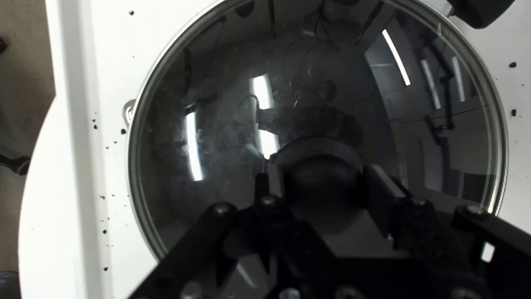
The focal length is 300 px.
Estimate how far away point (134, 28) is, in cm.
30.9
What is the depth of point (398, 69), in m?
0.200
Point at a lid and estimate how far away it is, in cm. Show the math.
Position in the image: (354, 72)
Edges: (129, 138), (494, 88)
Apparent size = sqrt((494 - 129)**2 + (138 - 88)**2) = 368 px
Actual size ~ 23.9 cm
Distance from the camera = focal length * actual size / apparent size = 300 * 23.9 / 368 = 19.5 cm
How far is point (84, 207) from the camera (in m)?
0.342
